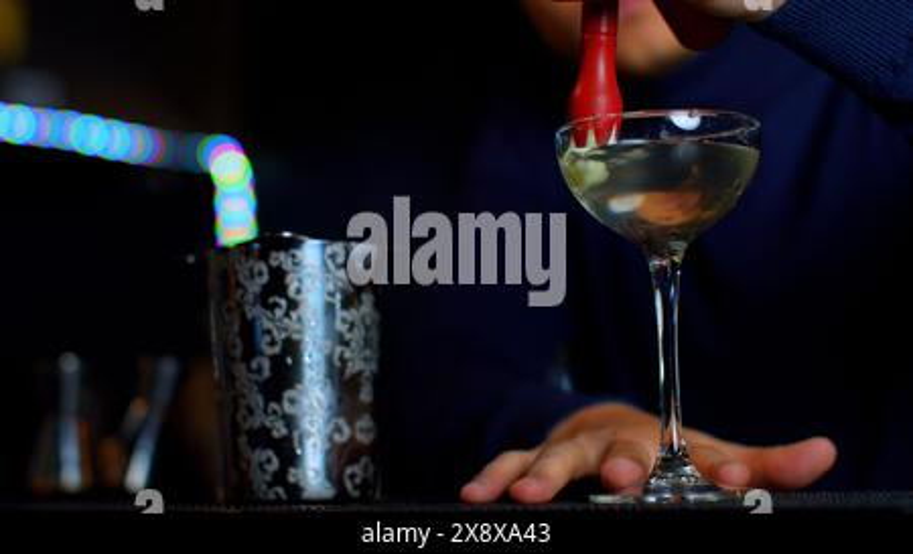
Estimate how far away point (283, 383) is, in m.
0.73
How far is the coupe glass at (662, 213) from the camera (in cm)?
65.2
